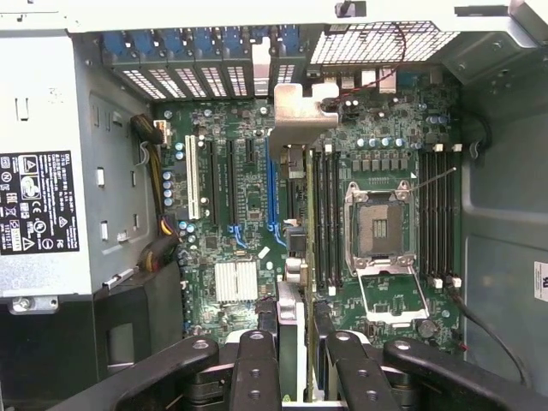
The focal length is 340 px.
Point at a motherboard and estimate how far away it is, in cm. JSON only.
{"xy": [381, 194], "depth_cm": 36.1}
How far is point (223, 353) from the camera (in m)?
0.106
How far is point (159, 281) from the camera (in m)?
0.281
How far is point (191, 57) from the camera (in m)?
0.244
